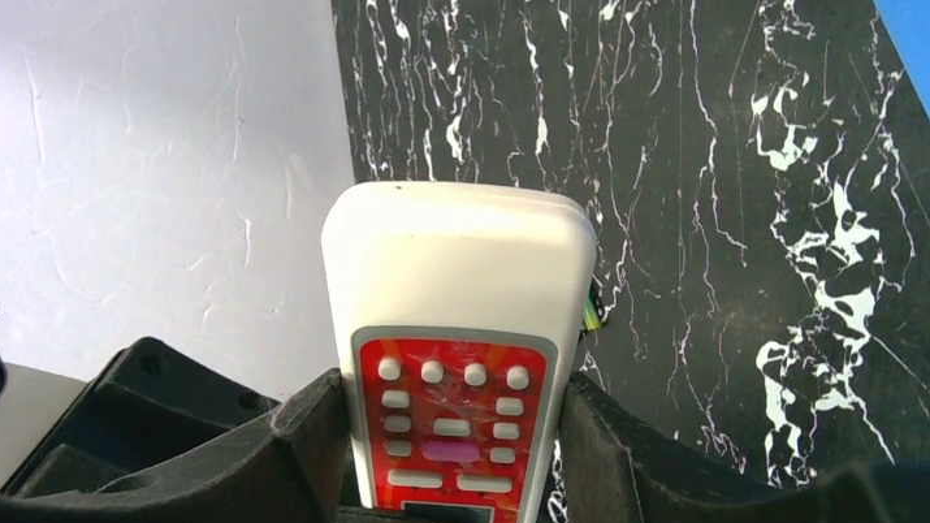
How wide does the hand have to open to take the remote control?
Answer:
The estimated width of the remote control is 5.1 cm.
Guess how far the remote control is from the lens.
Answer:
Measured from the camera, the remote control is 10.8 cm away.
